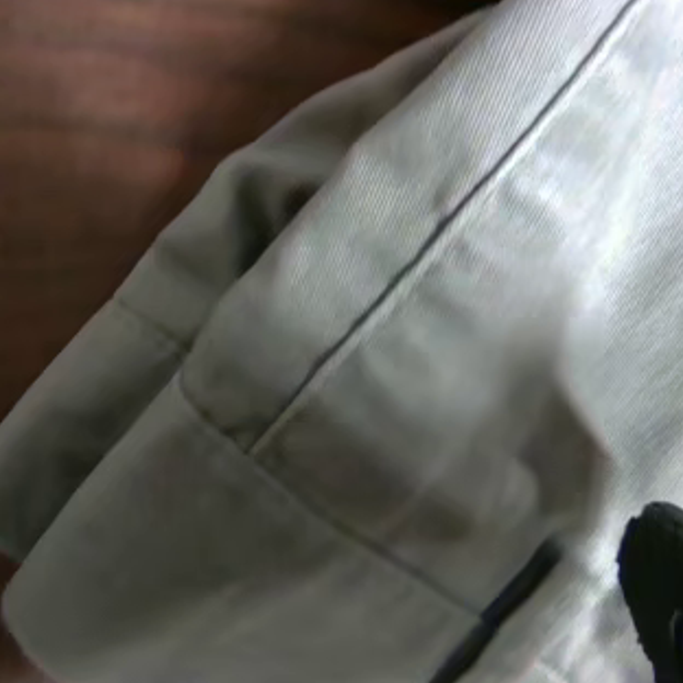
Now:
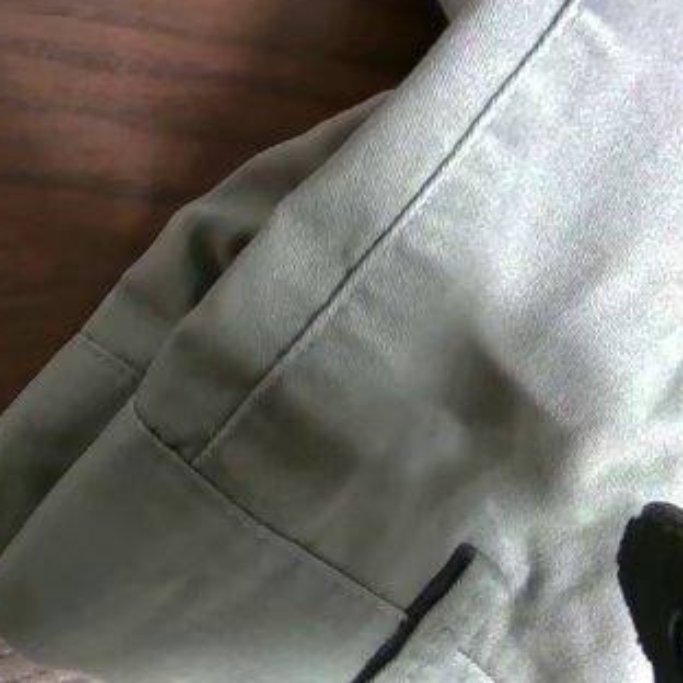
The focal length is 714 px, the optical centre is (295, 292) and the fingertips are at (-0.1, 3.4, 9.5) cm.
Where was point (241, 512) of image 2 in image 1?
[305, 508]
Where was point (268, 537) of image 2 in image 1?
[334, 536]
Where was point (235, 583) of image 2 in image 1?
[296, 588]
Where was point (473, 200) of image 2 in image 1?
[593, 136]
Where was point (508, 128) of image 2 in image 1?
[639, 47]
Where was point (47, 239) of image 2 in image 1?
[72, 191]
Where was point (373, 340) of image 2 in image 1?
[469, 305]
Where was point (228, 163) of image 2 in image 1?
[278, 106]
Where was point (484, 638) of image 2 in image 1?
[567, 645]
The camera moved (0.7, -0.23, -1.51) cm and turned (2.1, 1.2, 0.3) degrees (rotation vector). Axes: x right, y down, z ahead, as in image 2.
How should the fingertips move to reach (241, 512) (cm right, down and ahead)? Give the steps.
In image 1: (305, 508)
Lens distortion: small
Without the rotation = (305, 508) rotated by (-2.1, -1.2, -0.3) degrees = (291, 537)
Shift in x = 291 - 241 = 50 px
Pixels from centre = 291 - 295 = -4 px
Depth = (focal length × move right - pixels from centre × move ahead) / shift = (714 × 0.7 - (-4) × (-1.51)) / 50 = (499.8 - 6.04) / 50 = 493.76 / 50 = 9.9 cm
Right of the camera = (x - centre x) × depth / focal length = (241 - 295) × 9.9 / 714 = -0.7 cm
Down from the camera = (y - centre y) × depth / focal length = (512 - 292) × 9.9 / 714 = 3.1 cm
Offset = (right, down, depth) - fingertips = (-0.7, 3.1, 9.9) - (-0.1, 3.4, 9.5) = (-0.6, -0.3, 0.4) cm
Would closing now pinch that exact spot? yes
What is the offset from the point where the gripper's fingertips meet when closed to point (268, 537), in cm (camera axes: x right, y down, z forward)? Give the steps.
In image 1: (334, 536)
Lens distortion: small
Without the rotation = (334, 536) rotated by (-2.1, -1.2, -0.3) degrees = (321, 565)
Shift in x = 321 - 268 = 53 px
Pixels from centre = 321 - 295 = 26 px
Depth = (focal length × move right - pixels from centre × move ahead) / shift = (714 × 0.7 - 26 × (-1.51)) / 53 = (499.8 - (-39.26)) / 53 = 539.06 / 53 = 10.2 cm
Right of the camera = (x - centre x) × depth / focal length = (268 - 295) × 10.2 / 714 = -0.4 cm
Down from the camera = (y - centre y) × depth / focal length = (537 - 292) × 10.2 / 714 = 3.5 cm
Offset = (right, down, depth) - fingertips = (-0.4, 3.5, 10.2) - (-0.1, 3.4, 9.5) = (-0.3, 0.1, 0.7) cm
Would closing now pinch that exact spot? maybe
